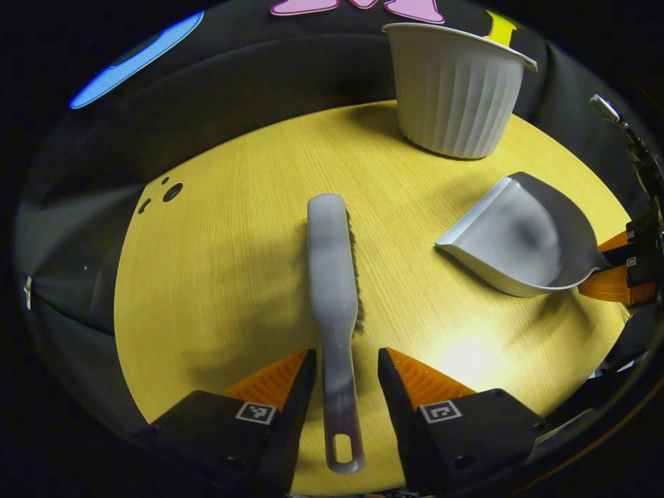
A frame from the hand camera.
What's the 3D distance the dustpan at 520,235 to the yellow wooden desktop at 214,290?
a. 325 mm
b. 1285 mm
c. 646 mm
a.
What's the distance from my viewpoint to the yellow wooden desktop at 214,290?
a. 45 mm
b. 192 mm
c. 22 mm
d. 93 mm
b.
which is nearer, pixel 215,317 or pixel 483,382
a. pixel 215,317
b. pixel 483,382
b.
Is pixel 207,189 or is pixel 501,228 the farther one from the camera?
a. pixel 501,228
b. pixel 207,189
b.
Looking at this photo, what's the depth of pixel 225,225?
a. 411 mm
b. 232 mm
b.
closer to camera: pixel 280,331 or pixel 396,130?
a. pixel 396,130
b. pixel 280,331
b.
